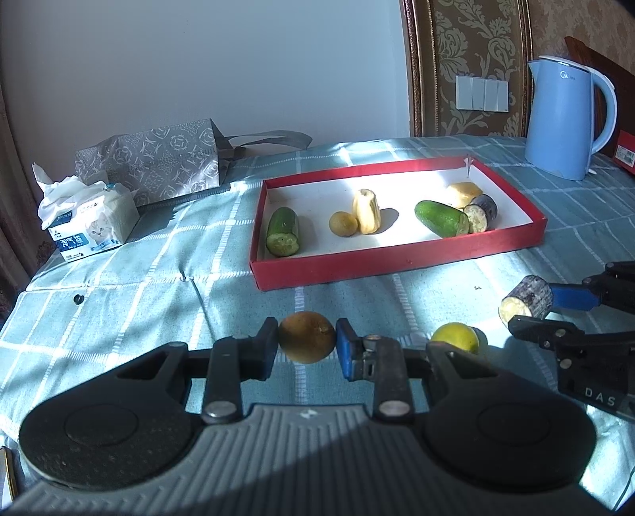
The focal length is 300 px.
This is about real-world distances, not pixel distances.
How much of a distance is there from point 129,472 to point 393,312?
0.713ft

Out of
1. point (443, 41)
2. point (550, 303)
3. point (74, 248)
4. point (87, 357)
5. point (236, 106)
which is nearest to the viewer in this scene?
point (550, 303)

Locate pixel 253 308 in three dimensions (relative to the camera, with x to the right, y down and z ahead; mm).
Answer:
(-48, 50, 254)

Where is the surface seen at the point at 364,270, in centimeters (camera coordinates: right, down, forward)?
(5.1, 1.7, 25.9)

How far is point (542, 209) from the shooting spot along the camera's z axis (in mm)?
318

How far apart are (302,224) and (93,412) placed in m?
0.31

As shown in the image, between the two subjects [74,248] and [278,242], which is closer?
[278,242]

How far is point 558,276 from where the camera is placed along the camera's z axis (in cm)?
22.0

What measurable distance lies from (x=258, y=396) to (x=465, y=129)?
2.504 feet

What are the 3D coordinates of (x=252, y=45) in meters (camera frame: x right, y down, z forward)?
(-0.135, -0.500, 0.582)

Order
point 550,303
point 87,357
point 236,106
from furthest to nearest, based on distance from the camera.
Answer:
point 236,106
point 87,357
point 550,303

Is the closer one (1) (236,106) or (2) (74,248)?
(2) (74,248)

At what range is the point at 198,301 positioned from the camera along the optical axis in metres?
0.27

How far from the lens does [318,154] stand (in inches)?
21.84

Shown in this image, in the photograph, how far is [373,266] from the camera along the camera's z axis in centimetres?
25.7

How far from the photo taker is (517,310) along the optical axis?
16.5 centimetres

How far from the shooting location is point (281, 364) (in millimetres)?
203

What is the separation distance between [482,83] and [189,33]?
0.75 m

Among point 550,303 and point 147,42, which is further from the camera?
point 147,42

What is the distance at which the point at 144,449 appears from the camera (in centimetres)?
4.2

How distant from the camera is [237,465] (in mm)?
43

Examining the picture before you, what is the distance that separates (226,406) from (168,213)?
44.1 centimetres

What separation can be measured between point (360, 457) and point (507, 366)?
0.19 meters
